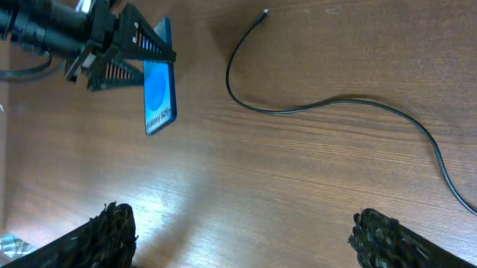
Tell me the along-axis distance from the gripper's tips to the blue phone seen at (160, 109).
around 0.242 m

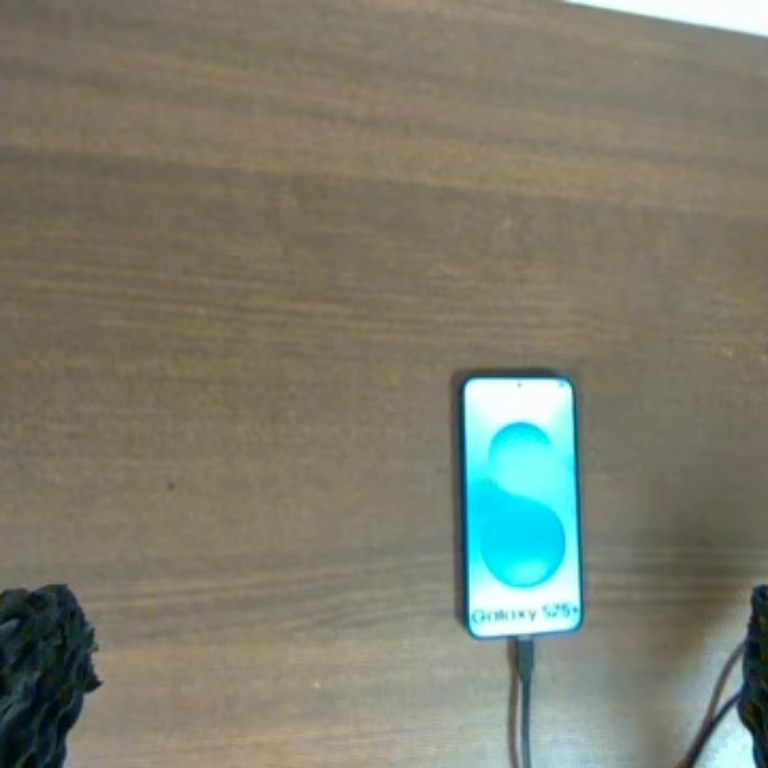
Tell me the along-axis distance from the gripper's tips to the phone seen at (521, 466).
around 0.294 m

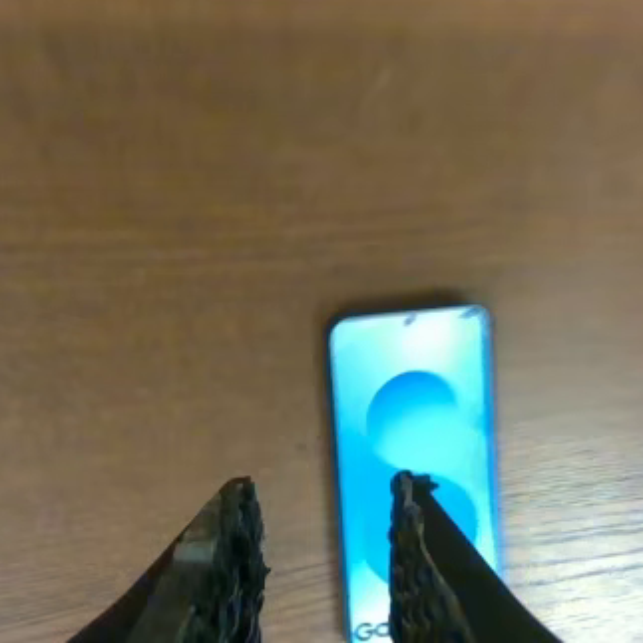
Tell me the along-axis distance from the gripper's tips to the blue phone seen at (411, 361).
around 0.172 m

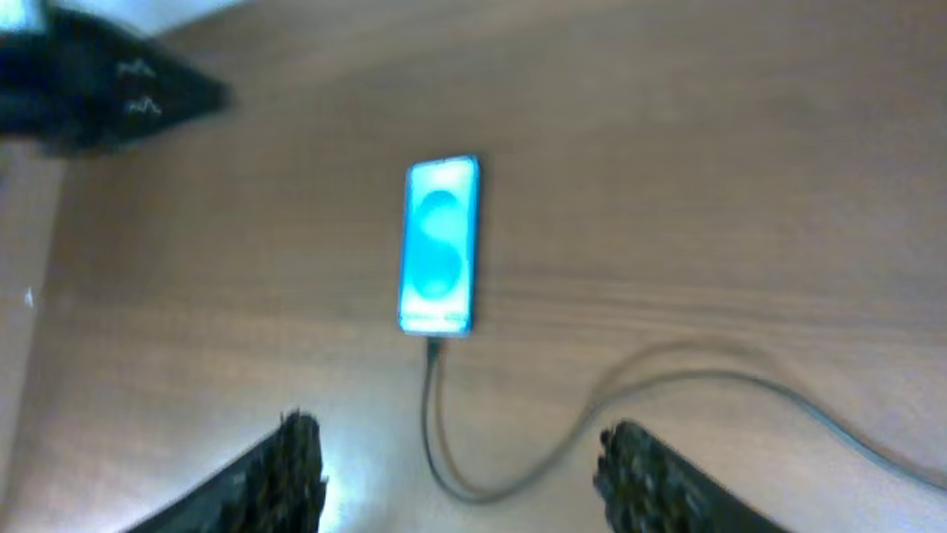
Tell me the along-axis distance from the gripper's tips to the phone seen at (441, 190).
around 0.359 m

